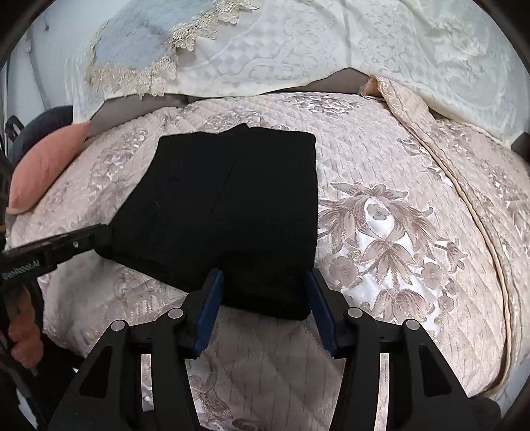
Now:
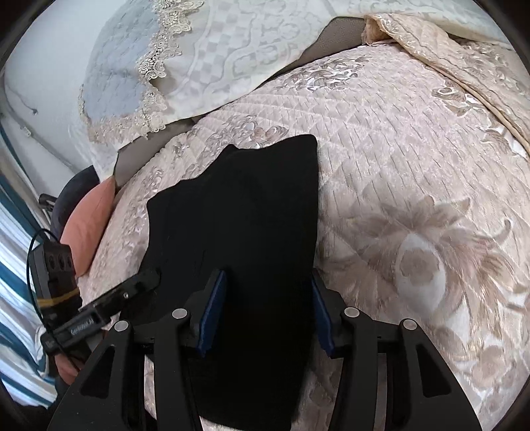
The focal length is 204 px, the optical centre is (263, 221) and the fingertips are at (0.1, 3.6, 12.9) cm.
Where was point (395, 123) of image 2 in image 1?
[368, 147]
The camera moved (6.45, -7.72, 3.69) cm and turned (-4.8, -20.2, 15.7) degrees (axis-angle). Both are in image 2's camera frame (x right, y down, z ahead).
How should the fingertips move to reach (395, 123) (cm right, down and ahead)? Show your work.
In image 1: (368, 147)
Lens distortion: too large to triangulate
Depth by eye ≈ 12.8 cm
Right of the camera ≈ 10.9 cm
Down from the camera ≈ -8.1 cm
Offset = (right, down, depth) - fingertips = (10.9, -8.1, 12.8) - (0.1, 3.6, 12.9) = (10.8, -11.7, -0.1) cm
Would closing now pinch that exact spot? no
